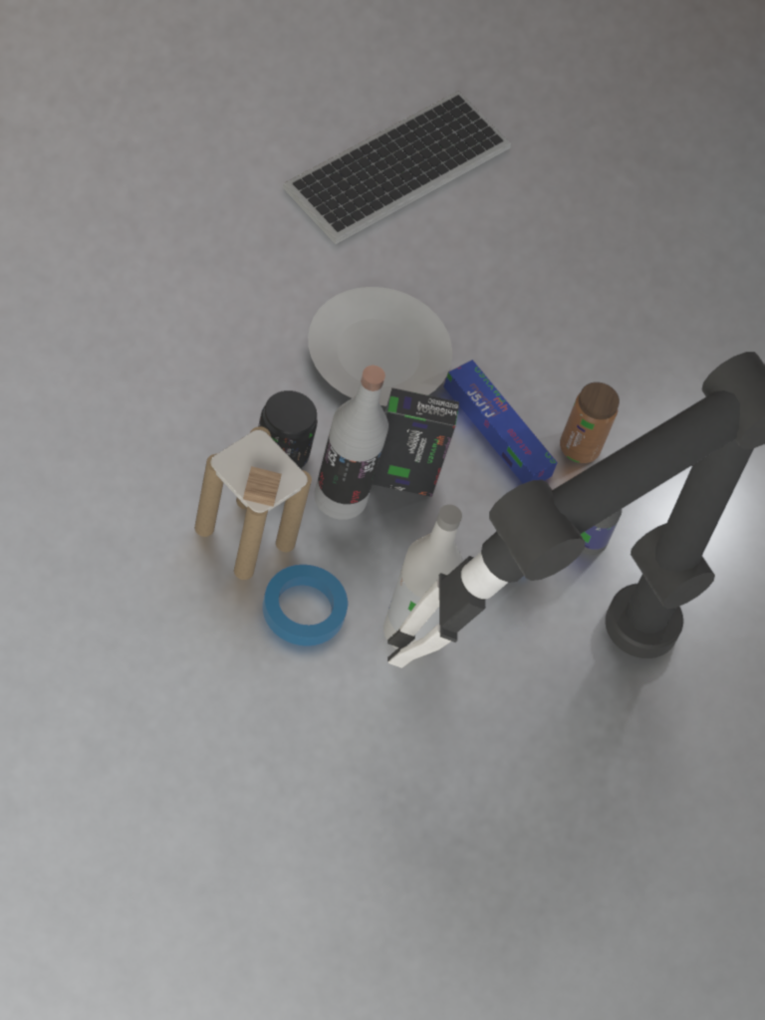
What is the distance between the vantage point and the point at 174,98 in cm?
381.8

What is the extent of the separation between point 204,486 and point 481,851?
2.003 ft

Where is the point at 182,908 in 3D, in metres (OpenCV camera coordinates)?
(-0.253, 0.504, 3.107)

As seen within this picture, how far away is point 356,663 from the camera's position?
3336 mm

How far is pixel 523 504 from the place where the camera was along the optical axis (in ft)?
9.326

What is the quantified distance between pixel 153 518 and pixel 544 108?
1.018 meters

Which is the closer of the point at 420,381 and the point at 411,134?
the point at 420,381

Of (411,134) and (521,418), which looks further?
(411,134)

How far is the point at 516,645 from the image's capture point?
3.391 metres

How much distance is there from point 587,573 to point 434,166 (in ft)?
2.418

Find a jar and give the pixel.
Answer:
(590, 422)

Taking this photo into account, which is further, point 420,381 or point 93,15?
point 93,15

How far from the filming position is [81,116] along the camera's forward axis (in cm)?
376.9

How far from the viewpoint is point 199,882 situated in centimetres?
313.0

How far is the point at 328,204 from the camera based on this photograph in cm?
373.2

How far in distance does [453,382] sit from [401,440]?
0.215 m

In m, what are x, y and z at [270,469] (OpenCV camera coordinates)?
(-0.150, -0.054, 3.279)

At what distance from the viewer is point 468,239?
3.762 metres
